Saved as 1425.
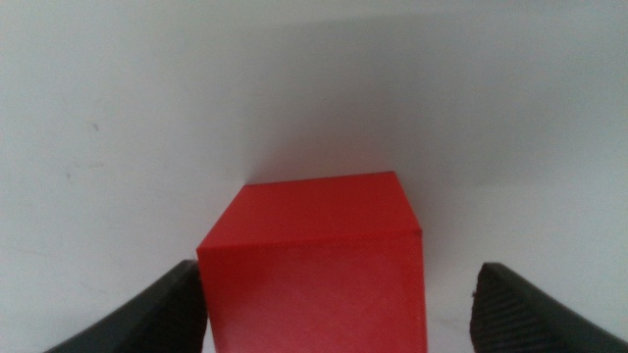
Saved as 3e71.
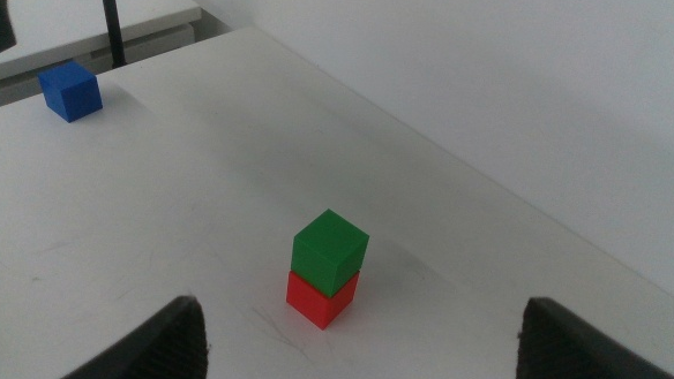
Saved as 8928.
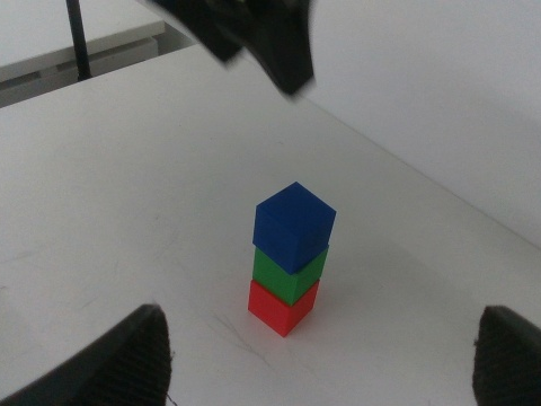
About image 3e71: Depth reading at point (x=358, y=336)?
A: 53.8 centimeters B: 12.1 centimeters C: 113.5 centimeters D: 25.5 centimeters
A
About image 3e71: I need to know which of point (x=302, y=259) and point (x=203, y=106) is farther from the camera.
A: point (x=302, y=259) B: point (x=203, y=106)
B
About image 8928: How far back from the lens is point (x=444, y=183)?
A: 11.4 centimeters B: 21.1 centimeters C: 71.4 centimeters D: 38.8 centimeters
C
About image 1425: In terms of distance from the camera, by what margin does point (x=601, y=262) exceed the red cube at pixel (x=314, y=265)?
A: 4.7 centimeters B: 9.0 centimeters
A
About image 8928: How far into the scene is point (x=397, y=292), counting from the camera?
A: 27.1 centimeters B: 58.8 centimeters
B
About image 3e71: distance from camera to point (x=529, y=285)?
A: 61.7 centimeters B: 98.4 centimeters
A
